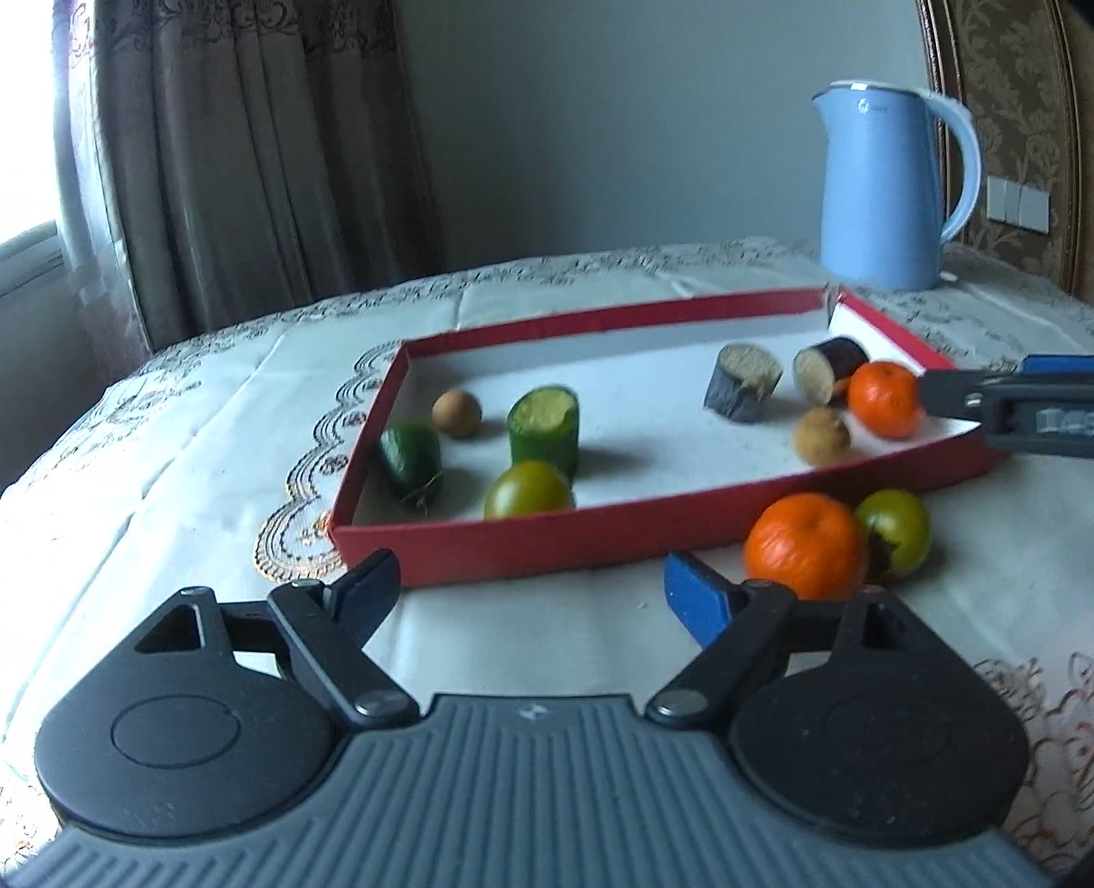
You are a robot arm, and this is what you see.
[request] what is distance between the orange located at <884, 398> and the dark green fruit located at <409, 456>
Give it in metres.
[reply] ~0.23 metres
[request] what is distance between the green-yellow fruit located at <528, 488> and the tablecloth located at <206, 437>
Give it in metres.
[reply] ~0.29 metres
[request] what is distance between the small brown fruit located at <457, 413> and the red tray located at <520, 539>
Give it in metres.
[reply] ~0.11 metres
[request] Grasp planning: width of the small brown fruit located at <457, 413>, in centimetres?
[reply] ~3 centimetres
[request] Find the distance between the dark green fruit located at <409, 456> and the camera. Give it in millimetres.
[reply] ~222 millimetres
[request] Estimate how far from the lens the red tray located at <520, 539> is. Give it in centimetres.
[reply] ~17 centimetres
